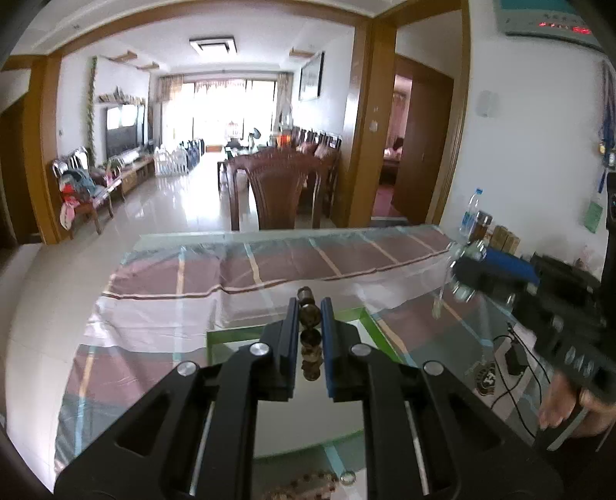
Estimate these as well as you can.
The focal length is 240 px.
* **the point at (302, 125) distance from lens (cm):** 416
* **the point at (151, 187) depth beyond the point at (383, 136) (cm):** 125
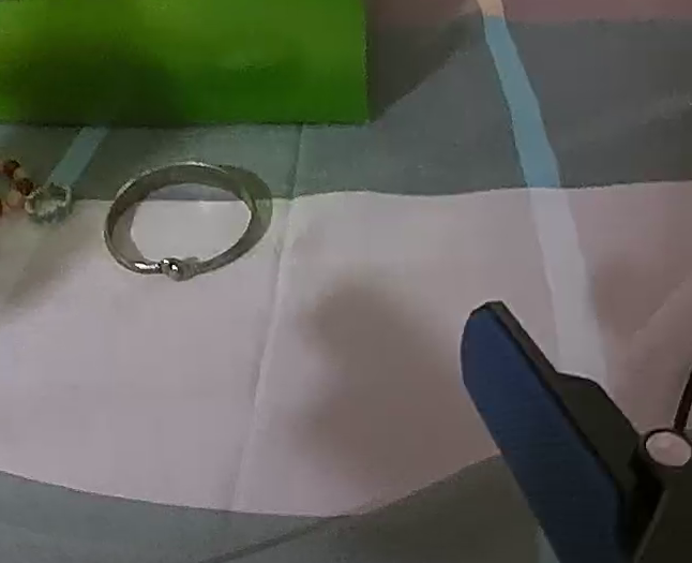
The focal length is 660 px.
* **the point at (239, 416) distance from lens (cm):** 19
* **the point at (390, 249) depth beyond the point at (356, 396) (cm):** 4
